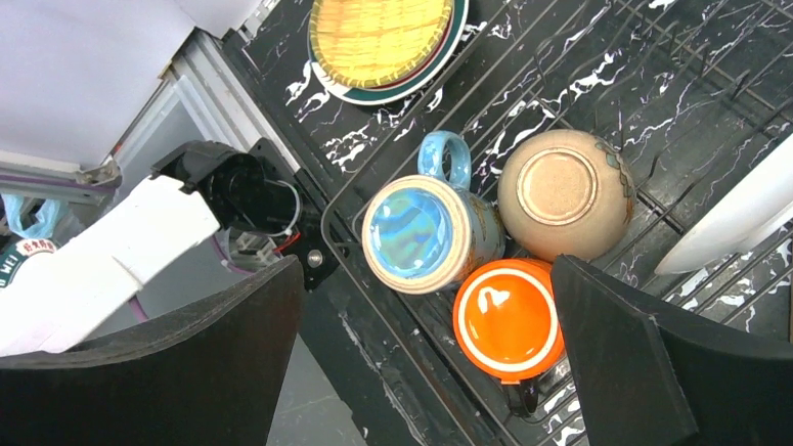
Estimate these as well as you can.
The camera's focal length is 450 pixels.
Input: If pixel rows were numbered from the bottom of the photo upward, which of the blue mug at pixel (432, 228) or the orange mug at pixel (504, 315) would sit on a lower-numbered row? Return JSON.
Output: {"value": "the orange mug"}
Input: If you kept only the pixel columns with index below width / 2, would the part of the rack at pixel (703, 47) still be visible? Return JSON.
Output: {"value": "no"}
